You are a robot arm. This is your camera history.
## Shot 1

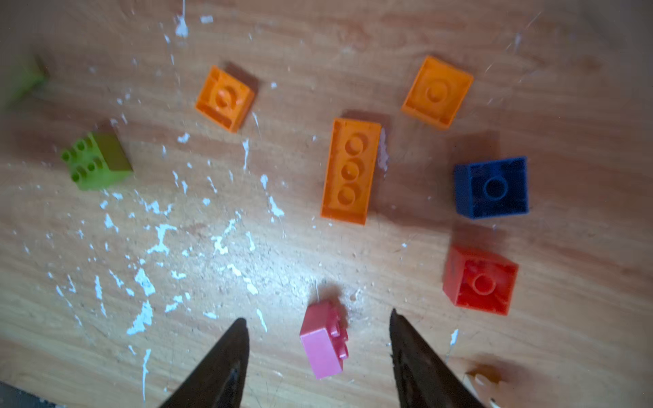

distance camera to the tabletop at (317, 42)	16 cm
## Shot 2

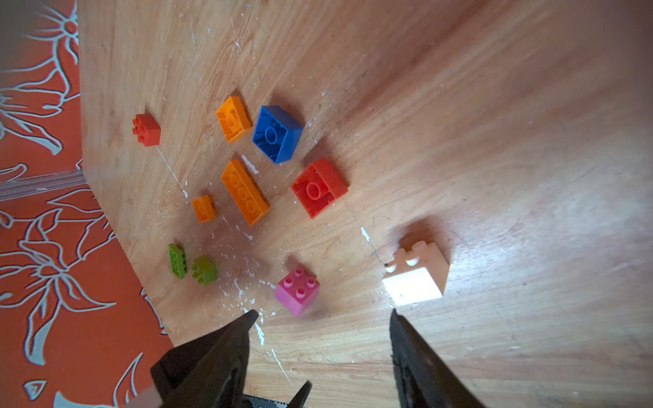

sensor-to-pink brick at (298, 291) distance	22 cm
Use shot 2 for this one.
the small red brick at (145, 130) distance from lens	33 cm
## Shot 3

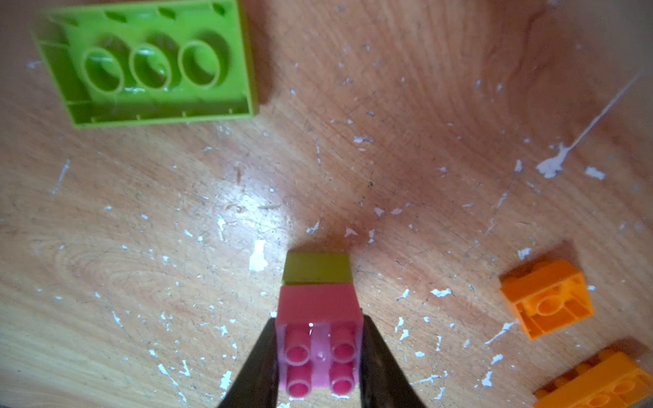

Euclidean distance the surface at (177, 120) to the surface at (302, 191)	5 cm
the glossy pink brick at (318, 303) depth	9 cm
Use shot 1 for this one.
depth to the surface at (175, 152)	19 cm
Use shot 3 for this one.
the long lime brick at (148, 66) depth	8 cm
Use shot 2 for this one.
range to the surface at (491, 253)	14 cm
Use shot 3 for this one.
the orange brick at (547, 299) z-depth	12 cm
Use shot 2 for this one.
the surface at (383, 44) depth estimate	14 cm
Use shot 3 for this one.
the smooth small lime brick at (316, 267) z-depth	11 cm
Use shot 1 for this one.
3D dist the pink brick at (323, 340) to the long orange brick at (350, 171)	11 cm
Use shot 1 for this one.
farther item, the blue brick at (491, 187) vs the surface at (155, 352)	The surface at (155, 352)
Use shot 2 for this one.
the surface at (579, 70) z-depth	10 cm
